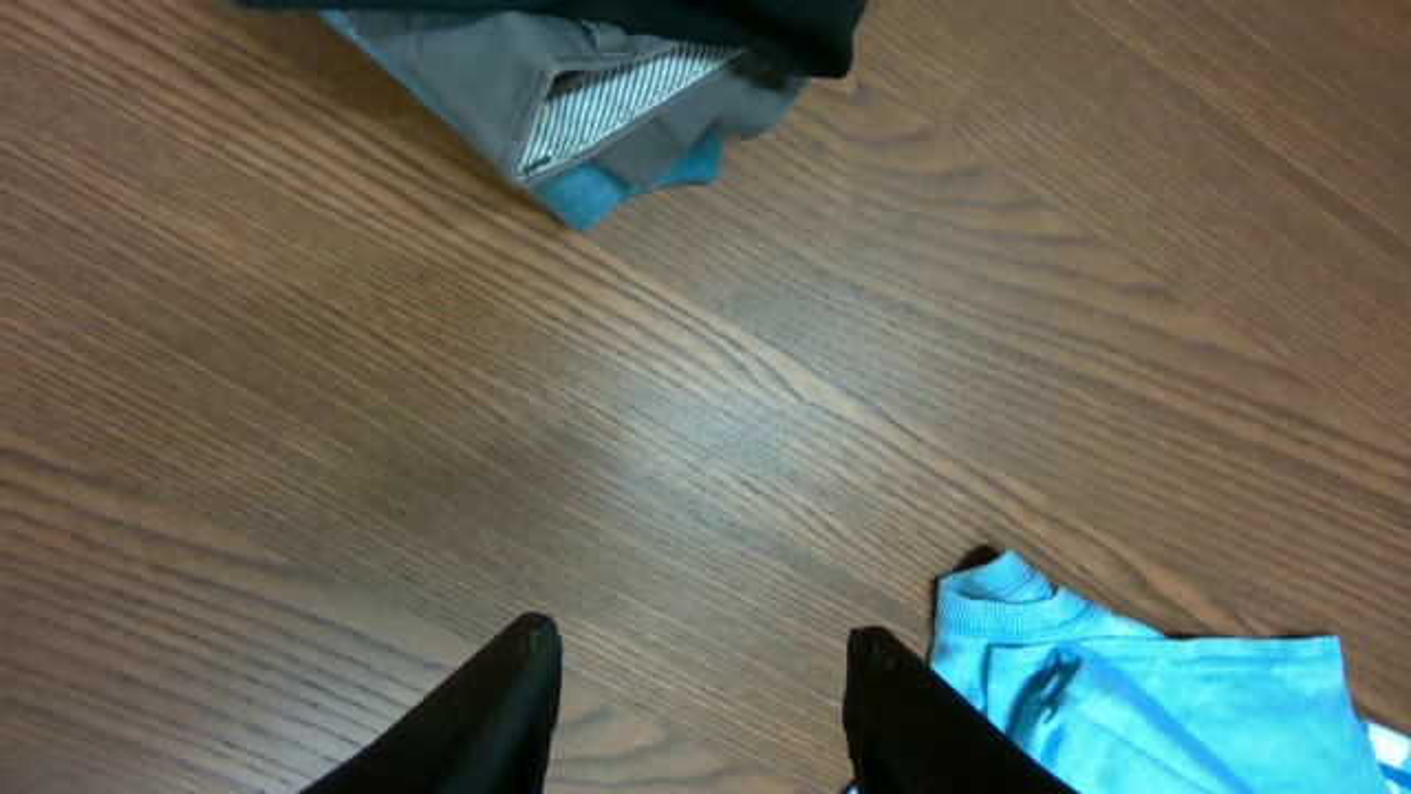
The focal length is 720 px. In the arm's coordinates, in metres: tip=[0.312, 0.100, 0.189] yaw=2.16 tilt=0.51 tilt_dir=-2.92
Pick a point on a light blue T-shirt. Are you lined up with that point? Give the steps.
Light blue T-shirt: pixel (1149, 713)
Where the gripper would land: (606, 491)
Gap right in the image ≈ 0.248 m
Gap up in the image ≈ -0.103 m
Image right, in the arm's axes = (cos(yaw), sin(yaw)) = (cos(2.16), sin(2.16)) = (-0.556, 0.831)
Image up, in the arm's axes = (-sin(yaw), cos(yaw)) = (-0.831, -0.556)
Move = gap right * image right + gap up * image up = 0.248 * (-0.556, 0.831) + (-0.103) * (-0.831, -0.556) = (-0.052, 0.263) m
New position = tip + move = (0.312, 0.100) + (-0.052, 0.263) = (0.260, 0.363) m
Distance to move = sqrt((-0.052)^2 + 0.263^2) = 0.268 m
Lined up (within 0.02 m)? 0.268 >= 0.02, so no
